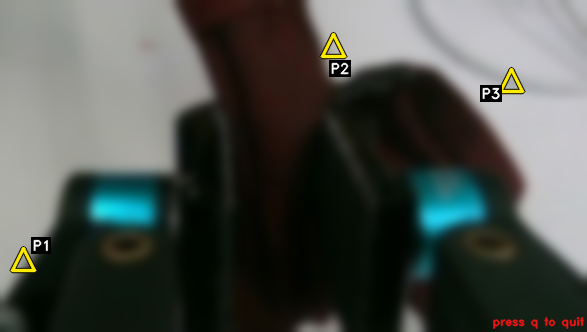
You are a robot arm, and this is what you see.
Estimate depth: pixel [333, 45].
33.9 cm.
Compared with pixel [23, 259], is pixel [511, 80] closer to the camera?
No.
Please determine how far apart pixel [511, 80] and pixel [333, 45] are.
9.5 cm.
